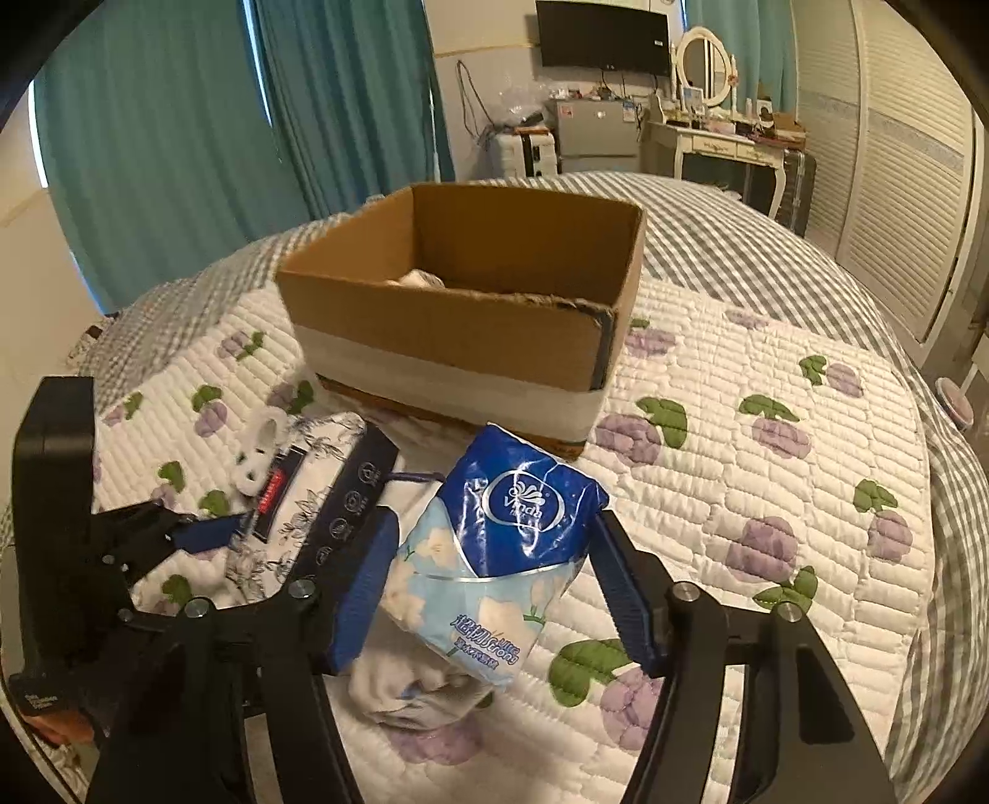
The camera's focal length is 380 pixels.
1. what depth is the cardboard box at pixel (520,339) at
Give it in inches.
6.9 inches
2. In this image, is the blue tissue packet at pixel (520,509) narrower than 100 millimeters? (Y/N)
Y
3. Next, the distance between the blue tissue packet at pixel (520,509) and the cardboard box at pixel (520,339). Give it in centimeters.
8.9 centimeters
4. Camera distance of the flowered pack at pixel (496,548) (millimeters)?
107 millimeters
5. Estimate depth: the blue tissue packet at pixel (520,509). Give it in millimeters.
113 millimeters
